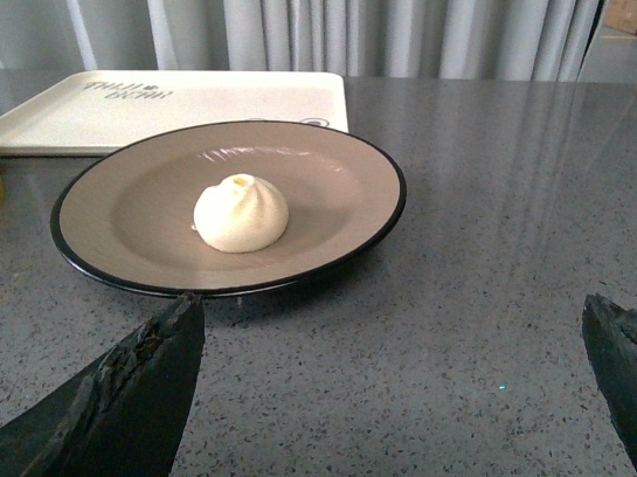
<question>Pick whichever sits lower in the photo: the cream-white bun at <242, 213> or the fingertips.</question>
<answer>the fingertips</answer>
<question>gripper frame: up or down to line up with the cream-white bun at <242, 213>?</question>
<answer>down</answer>
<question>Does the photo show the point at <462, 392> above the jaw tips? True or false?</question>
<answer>false</answer>
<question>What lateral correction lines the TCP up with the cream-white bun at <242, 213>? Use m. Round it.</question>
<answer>left by 0.07 m</answer>
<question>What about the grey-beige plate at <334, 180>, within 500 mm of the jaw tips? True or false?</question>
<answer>true</answer>
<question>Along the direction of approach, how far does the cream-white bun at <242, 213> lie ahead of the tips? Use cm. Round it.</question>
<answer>approx. 16 cm</answer>
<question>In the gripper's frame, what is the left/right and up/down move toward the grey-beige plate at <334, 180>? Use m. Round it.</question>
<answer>left by 0.02 m and down by 0.09 m</answer>
